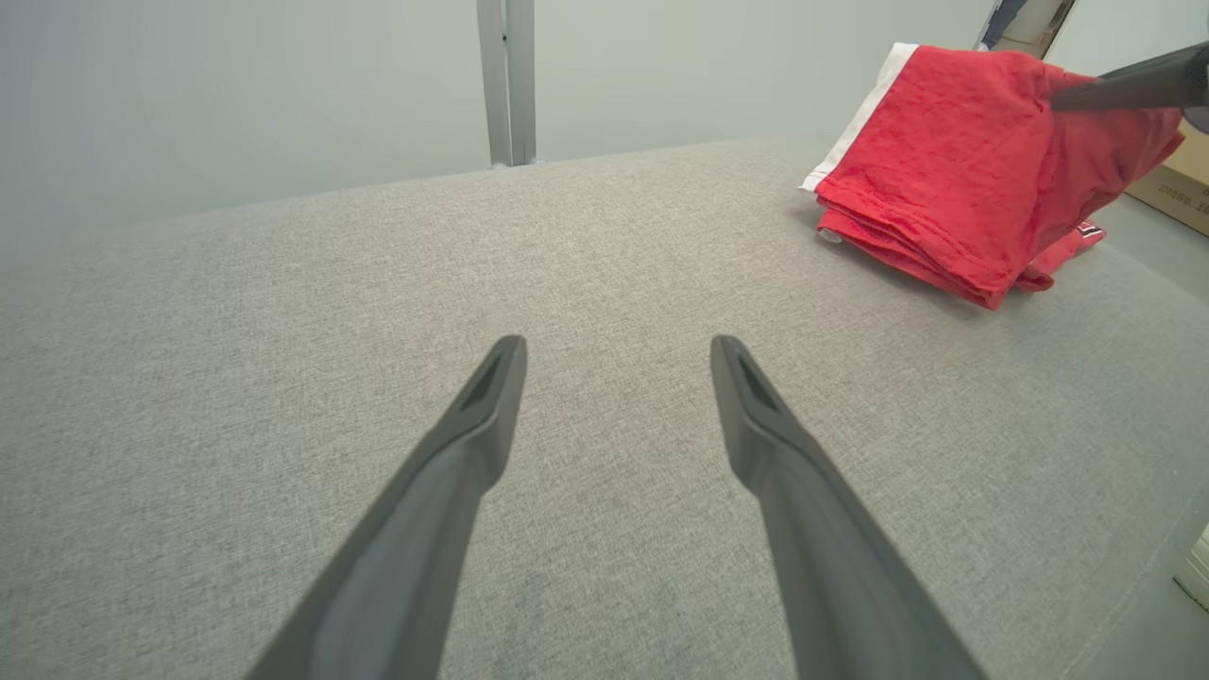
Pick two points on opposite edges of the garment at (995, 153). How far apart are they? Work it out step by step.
Real size ~ 15.6 cm
Opposite edges: (941, 289), (1035, 58)
Apparent size = sqrt((1035 - 941)**2 + (289 - 58)**2) = 249 px
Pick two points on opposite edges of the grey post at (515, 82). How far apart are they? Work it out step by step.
Real size ~ 7.1 cm
Opposite edges: (484, 83), (534, 82)
Apparent size = sqrt((534 - 484)**2 + (83 - 82)**2) = 50 px
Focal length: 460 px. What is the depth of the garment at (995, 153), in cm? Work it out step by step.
Depth = focal length * real size / apparent size = 460 * 15.6 / 249 = 28.8 cm
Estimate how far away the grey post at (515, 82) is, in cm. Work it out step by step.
Depth = focal length * real size / apparent size = 460 * 7.1 / 50 = 65.3 cm
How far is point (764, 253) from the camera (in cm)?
32.7
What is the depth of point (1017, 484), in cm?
22.1
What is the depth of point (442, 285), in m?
0.272
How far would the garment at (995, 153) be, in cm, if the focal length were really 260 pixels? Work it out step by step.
Depth = focal length * real size / apparent size = 260 * 15.6 / 249 = 16.3 cm
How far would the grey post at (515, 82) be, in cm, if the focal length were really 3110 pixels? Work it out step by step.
Depth = focal length * real size / apparent size = 3110 * 7.1 / 50 = 441.6 cm
